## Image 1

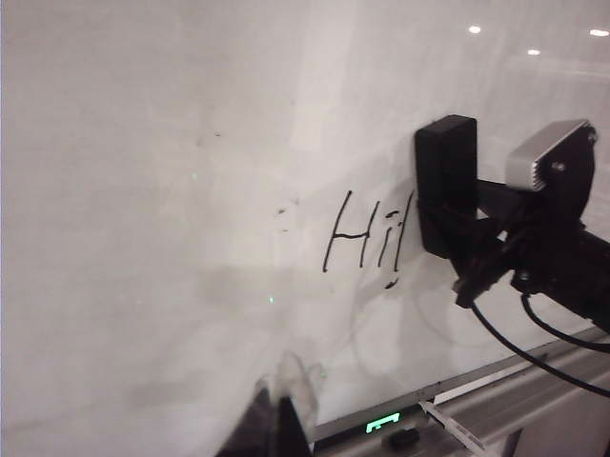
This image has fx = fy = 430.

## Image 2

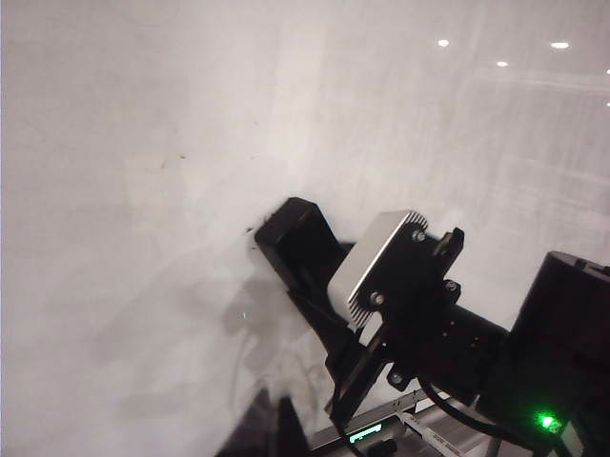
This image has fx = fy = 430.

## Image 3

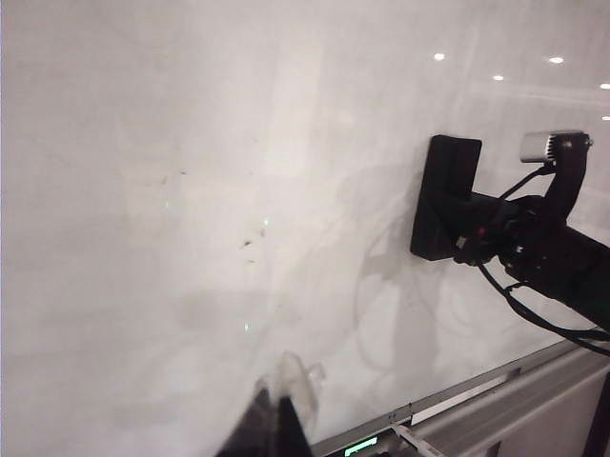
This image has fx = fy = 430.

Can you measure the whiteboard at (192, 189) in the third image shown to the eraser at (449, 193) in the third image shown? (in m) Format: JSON {"estimate_m": 0.238}
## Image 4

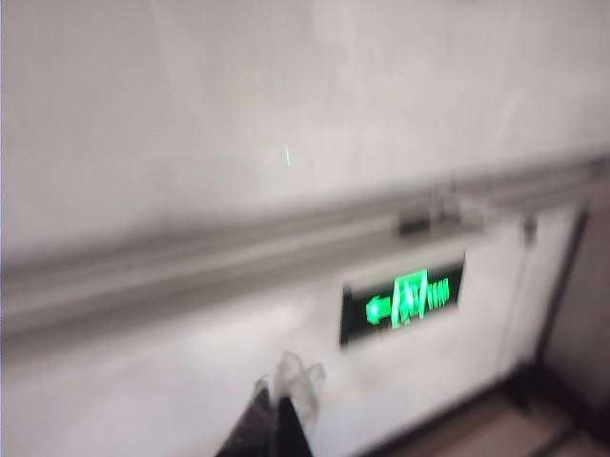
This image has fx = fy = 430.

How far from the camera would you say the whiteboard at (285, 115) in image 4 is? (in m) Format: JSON {"estimate_m": 0.356}
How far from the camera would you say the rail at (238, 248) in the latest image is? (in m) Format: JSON {"estimate_m": 0.389}
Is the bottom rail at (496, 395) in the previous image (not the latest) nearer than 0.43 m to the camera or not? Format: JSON {"estimate": false}
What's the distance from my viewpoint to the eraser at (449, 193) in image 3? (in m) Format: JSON {"estimate_m": 0.401}
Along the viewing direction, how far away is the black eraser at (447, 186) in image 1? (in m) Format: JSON {"estimate_m": 0.359}
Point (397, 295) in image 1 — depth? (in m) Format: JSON {"estimate_m": 0.423}
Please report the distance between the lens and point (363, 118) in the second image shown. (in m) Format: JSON {"estimate_m": 0.341}
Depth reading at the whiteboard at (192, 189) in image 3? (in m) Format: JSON {"estimate_m": 0.281}
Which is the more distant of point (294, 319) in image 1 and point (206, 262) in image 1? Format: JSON {"estimate": "point (294, 319) in image 1"}
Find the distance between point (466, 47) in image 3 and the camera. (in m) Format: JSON {"estimate_m": 0.386}
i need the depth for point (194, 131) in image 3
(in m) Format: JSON {"estimate_m": 0.270}
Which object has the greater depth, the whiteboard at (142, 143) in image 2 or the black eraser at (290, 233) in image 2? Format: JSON {"estimate": "black eraser"}
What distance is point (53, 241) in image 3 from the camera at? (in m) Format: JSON {"estimate_m": 0.245}
